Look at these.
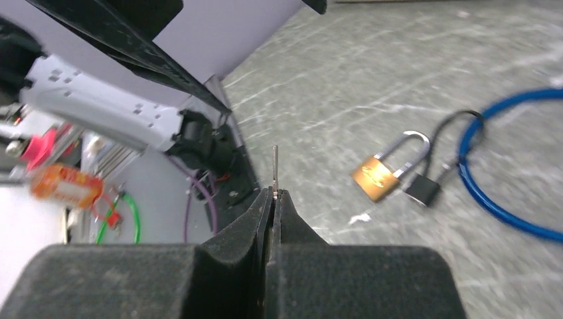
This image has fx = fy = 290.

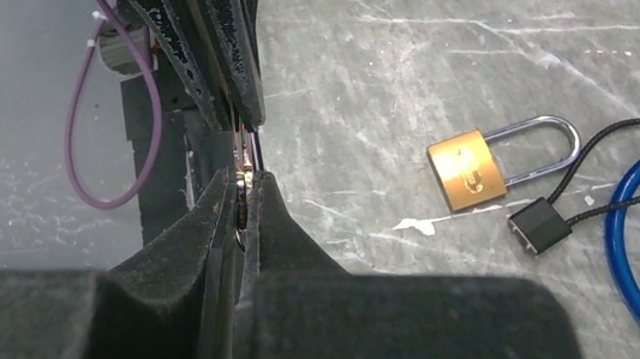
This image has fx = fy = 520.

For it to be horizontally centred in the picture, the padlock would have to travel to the left.
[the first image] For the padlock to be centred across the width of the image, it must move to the left.
